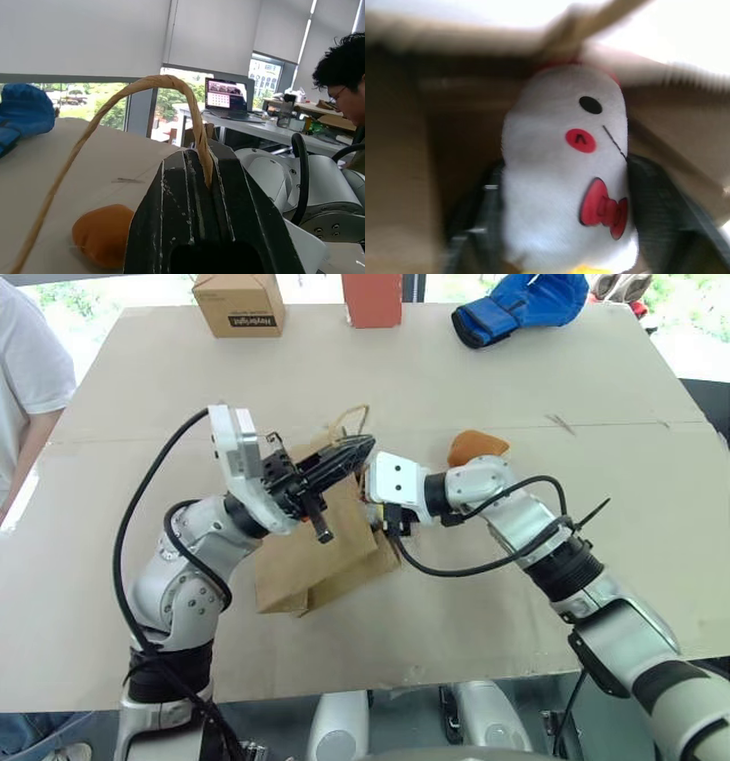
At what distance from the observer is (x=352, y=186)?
22.7 cm

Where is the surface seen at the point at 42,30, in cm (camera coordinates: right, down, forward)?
(-45.9, -35.0, 89.8)

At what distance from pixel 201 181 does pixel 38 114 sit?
64.8 centimetres

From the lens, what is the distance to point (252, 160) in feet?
0.691

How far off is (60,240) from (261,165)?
246 millimetres

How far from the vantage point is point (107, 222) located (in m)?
0.298

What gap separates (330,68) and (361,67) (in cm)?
8.0

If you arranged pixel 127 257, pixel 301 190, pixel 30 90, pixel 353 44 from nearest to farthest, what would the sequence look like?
pixel 127 257
pixel 301 190
pixel 30 90
pixel 353 44

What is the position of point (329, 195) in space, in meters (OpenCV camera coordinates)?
(0.104, 0.041, 0.204)

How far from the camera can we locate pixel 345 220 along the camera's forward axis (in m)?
0.211

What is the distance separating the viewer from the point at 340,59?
859 millimetres

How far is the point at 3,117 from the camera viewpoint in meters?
0.559

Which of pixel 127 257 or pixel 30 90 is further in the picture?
pixel 30 90

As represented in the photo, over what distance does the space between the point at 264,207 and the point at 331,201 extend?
163mm

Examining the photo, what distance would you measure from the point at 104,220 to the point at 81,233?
0.085 ft

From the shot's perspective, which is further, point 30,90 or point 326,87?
point 326,87

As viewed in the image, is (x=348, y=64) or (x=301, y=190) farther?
(x=348, y=64)

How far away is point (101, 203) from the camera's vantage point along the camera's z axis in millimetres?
407

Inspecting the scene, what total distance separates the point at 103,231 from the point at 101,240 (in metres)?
0.011

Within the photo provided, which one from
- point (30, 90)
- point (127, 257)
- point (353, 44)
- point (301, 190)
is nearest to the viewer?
point (127, 257)

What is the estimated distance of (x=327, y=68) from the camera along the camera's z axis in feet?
2.881

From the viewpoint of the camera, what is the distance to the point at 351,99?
34.31 inches

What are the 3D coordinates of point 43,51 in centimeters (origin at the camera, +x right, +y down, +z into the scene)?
(-46.7, -28.9, 92.0)
